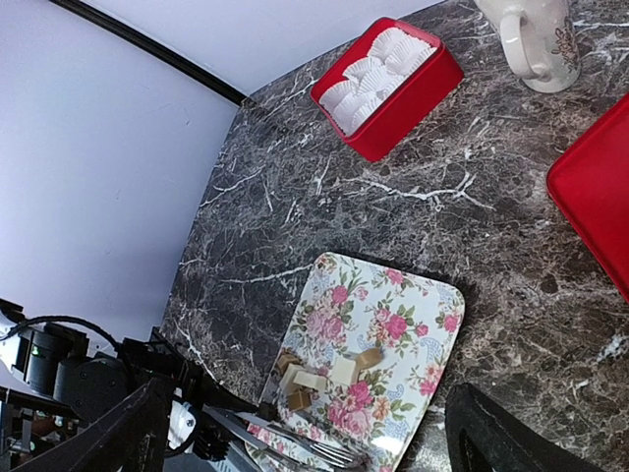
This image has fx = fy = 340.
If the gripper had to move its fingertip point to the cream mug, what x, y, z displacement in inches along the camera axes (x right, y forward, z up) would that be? (7.8, 4.3, 9.0)
